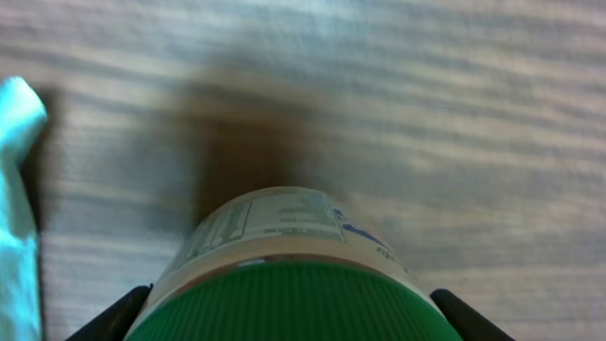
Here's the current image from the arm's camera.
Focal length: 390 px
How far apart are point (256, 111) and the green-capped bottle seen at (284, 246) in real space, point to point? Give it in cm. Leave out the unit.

5.4

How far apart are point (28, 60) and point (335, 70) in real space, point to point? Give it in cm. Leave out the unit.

8.8

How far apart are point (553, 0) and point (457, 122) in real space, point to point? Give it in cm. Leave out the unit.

4.7

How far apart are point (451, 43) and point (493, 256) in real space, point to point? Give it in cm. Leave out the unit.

7.2

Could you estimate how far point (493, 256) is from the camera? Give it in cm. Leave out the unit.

13.4

